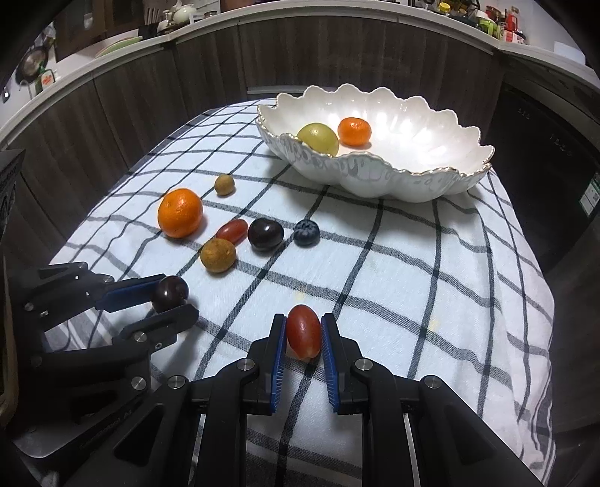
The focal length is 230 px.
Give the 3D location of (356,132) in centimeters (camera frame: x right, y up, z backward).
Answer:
(6.7, 15.9, -25.4)

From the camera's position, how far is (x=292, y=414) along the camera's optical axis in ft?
0.36

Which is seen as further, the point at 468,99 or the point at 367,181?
the point at 468,99

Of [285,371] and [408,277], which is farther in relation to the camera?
[408,277]

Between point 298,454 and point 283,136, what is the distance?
22.1 centimetres

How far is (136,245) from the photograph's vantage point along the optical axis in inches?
7.65

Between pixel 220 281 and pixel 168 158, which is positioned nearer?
pixel 220 281

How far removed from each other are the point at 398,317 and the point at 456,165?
208mm

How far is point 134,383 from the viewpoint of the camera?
6.8cm

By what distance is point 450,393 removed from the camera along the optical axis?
0.185ft

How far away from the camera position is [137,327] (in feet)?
0.31

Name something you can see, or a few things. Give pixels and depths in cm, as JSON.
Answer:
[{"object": "checked cloth", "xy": [431, 270], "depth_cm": 16.6}, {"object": "blueberry", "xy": [306, 232], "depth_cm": 17.9}, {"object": "red grape tomato", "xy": [303, 330], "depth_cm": 11.6}]

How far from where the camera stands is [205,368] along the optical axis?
0.13 meters

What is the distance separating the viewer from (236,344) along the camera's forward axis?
0.14 meters

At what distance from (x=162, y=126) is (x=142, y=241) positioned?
998 mm

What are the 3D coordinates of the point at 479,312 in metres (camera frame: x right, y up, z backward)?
(0.134, -0.041, -0.134)

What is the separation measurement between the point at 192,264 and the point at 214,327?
63 millimetres

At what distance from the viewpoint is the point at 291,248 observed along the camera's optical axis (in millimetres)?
185
